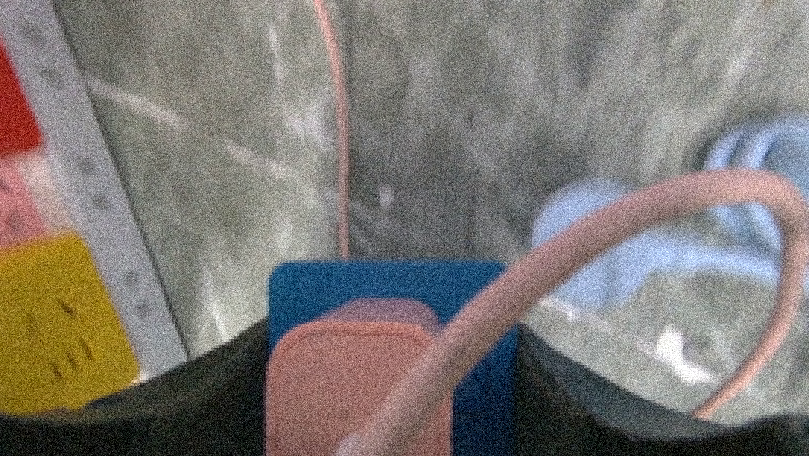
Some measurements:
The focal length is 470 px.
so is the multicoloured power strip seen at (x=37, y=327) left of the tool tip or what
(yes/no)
Yes.
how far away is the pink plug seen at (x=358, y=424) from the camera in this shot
Somewhere near 8.6 centimetres.
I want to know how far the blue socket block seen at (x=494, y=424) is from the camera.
11.2 centimetres, roughly.
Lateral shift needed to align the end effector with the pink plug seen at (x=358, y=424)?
That's 0.5 centimetres left.
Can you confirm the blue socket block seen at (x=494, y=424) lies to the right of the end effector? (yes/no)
Yes.
